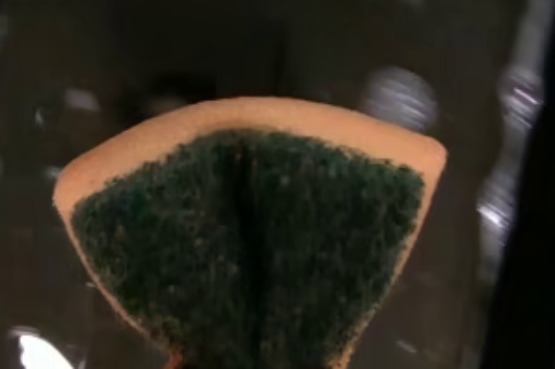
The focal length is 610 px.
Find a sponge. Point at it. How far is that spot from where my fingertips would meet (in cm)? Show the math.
Where the fingertips would meet: pixel (245, 359), depth ≈ 9.5 cm
Sponge: pixel (243, 207), depth ≈ 8.1 cm
Ahead = object depth − fingertip depth = 8.1 − 9.5 = -1.4 cm
Right of the fingertips ≈ 0.0 cm
Down from the fingertips ≈ -2.5 cm
Total distance = √(ahead² + right² + down²) = √((-1.4)² + 0.0² + (-2.5)²) = 2.9 cm
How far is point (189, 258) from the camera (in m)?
0.08
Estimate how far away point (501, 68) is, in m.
0.20
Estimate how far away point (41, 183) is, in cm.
18.2
